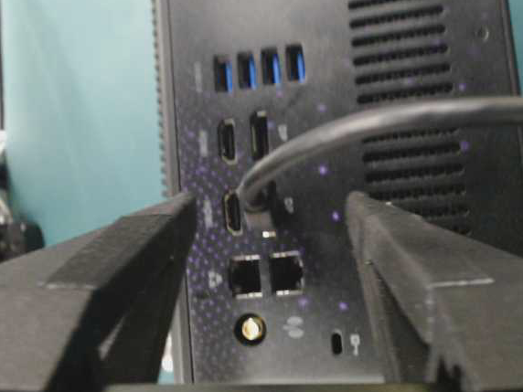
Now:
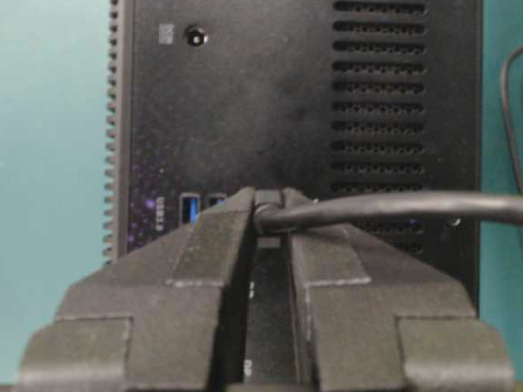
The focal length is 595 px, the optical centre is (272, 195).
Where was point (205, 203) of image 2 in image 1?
[236, 60]
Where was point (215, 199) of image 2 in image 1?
[244, 55]
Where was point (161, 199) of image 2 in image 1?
[198, 64]
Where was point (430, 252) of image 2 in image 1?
[460, 70]
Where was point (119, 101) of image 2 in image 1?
out of view
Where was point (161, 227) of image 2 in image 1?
[200, 88]
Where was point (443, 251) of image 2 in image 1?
[475, 66]
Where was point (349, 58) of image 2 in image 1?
out of view
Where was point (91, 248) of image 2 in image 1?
hidden
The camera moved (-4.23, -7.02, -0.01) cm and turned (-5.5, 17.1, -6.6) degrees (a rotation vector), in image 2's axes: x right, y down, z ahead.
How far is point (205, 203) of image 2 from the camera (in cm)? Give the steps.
Match in image 1: (236, 60)
Lens distortion: small
With the camera's turn undone = (236, 60) rotated by (5.5, -17.1, 6.6) degrees = (67, -27)
Disparity in y = -27 − 203 = -230 px
Pixels from centre = -27 − 195 = -222 px
Depth = (focal length × move down − pixels from centre × move ahead) / disparity = (595 × (-7.02) − (-222) × (-0.01)) / (-230) = (-4176.9 − 2.22) / (-230) = -4179.12 / (-230) = 18.2 cm
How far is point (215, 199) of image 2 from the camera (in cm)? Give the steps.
Match in image 1: (244, 55)
Lens distortion: small
With the camera's turn undone = (244, 55) rotated by (5.5, -17.1, 6.6) degrees = (76, -31)
Disparity in y = -31 − 199 = -230 px
Pixels from centre = -31 − 195 = -226 px
Depth = (focal length × move down − pixels from centre × move ahead) / disparity = (595 × (-7.02) − (-226) × (-0.01)) / (-230) = (-4176.9 − 2.26) / (-230) = -4179.16 / (-230) = 18.2 cm
